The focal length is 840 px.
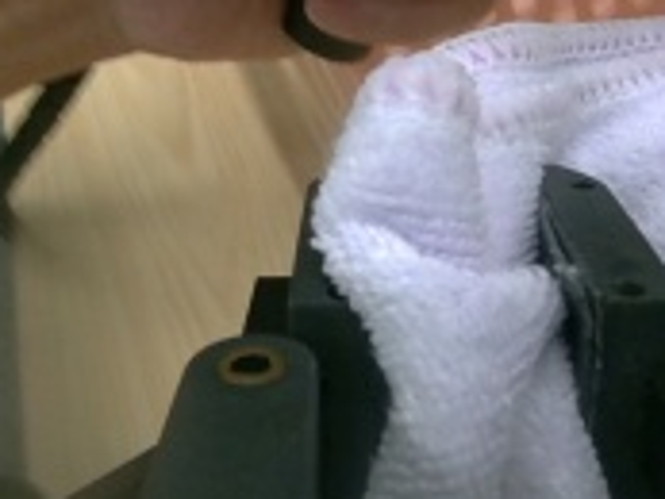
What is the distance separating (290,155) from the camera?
0.311 meters

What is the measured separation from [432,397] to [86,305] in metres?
0.232

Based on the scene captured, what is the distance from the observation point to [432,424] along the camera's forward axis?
0.077m

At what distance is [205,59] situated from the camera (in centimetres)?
19.1

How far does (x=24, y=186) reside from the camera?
33.4cm

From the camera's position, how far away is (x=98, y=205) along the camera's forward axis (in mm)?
319

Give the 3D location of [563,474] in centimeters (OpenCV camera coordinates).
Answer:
(2.2, 2.1, 8.0)

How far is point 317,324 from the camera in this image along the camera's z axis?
0.077 metres

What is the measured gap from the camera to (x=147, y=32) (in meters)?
0.185

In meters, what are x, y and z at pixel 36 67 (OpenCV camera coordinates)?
(-0.070, -0.044, 0.199)

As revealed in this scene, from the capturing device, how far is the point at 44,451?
25.9 cm

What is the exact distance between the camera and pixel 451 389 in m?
0.078

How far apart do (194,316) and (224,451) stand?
218 mm

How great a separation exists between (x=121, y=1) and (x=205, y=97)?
163 mm

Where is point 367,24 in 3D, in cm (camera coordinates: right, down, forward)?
(0.8, -4.8, 17.5)
